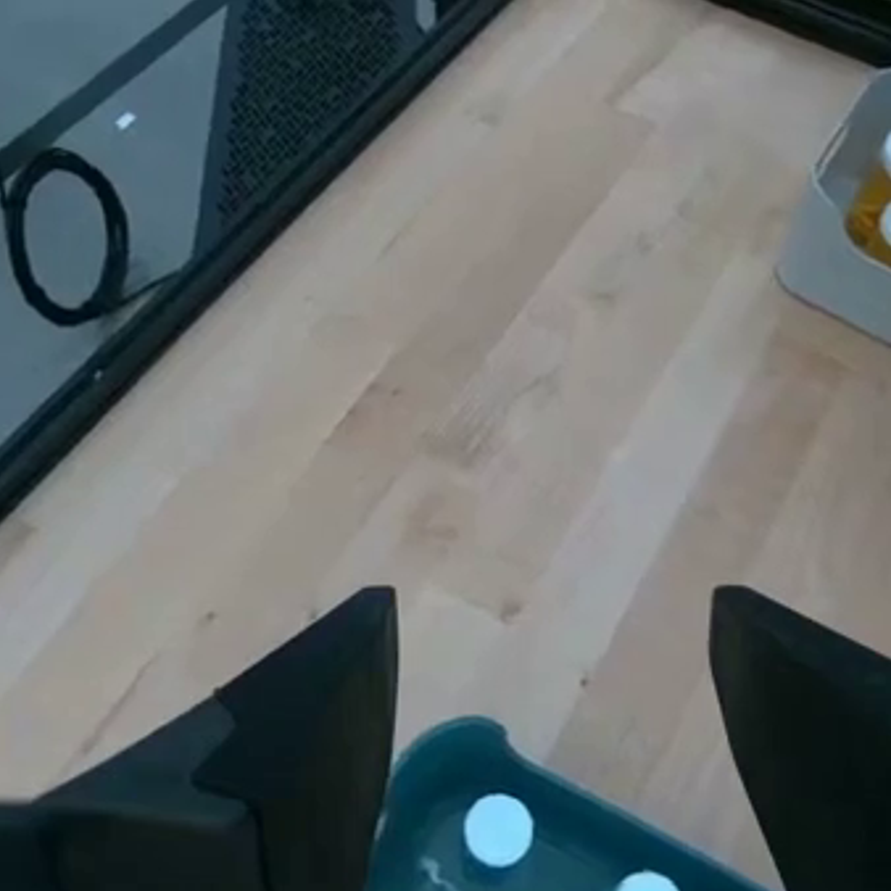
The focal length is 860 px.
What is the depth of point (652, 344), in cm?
51.7
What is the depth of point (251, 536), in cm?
44.4
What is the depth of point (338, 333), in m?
0.507
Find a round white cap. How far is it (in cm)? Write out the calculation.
Position in the image: (494, 823)
Edge pixels: (498, 794), (498, 865)
Apparent size = 865 − 794 = 71 px
Physical size ≈ 2.6 cm
Distance = focal length × physical size / apparent size = 860 × 2.6 / 71 = 31.5 cm
